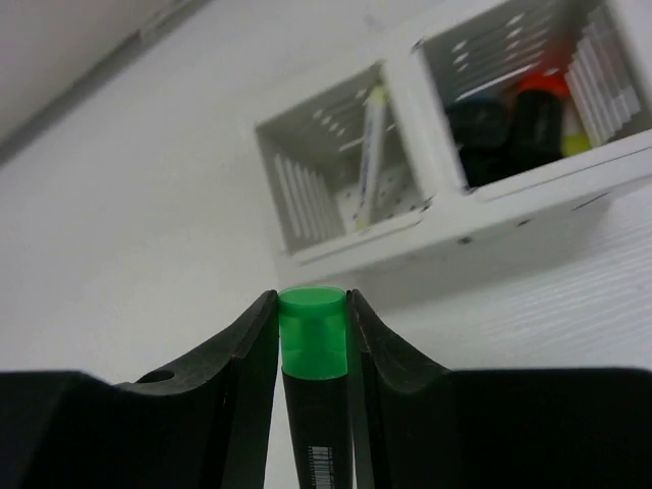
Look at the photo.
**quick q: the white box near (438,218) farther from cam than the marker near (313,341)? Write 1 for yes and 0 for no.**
1

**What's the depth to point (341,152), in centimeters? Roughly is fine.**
Maybe 26 cm.

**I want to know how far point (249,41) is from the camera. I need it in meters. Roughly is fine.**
Estimated at 0.38 m.

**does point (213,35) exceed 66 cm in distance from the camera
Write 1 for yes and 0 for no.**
0

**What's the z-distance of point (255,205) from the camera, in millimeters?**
The camera is 369 mm from point (255,205).

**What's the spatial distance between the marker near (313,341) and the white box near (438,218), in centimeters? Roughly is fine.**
My estimate is 8 cm.

